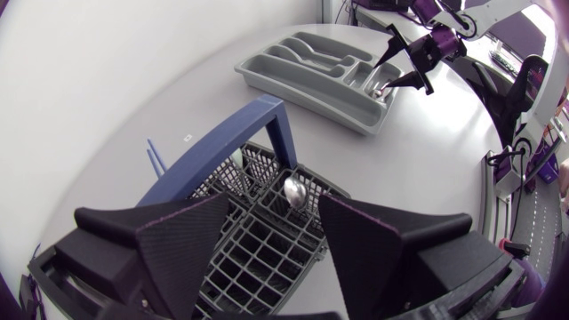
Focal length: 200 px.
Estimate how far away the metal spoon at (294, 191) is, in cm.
17.0
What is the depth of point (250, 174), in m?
0.204
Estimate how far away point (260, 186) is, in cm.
18.9
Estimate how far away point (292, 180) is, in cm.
16.1
